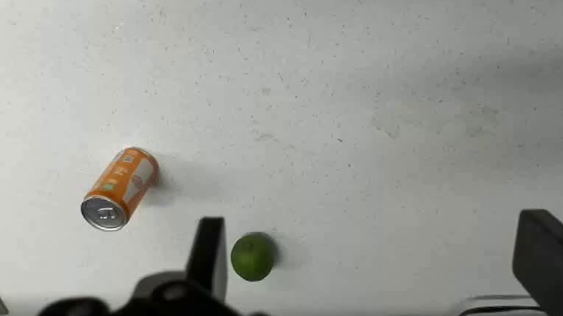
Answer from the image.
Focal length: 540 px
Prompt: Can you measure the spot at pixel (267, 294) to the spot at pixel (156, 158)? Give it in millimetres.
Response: 268 mm

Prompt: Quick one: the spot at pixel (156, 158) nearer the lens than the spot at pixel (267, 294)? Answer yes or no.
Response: yes

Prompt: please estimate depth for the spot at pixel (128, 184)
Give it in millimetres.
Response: 626 mm

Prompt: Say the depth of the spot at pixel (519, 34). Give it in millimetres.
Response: 541 mm

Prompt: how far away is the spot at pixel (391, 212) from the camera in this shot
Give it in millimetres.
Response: 681 mm

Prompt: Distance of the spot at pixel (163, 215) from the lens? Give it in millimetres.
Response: 742 mm

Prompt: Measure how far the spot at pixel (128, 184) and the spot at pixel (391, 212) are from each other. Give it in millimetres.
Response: 325 mm

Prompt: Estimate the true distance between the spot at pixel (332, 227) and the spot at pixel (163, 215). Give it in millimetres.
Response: 233 mm

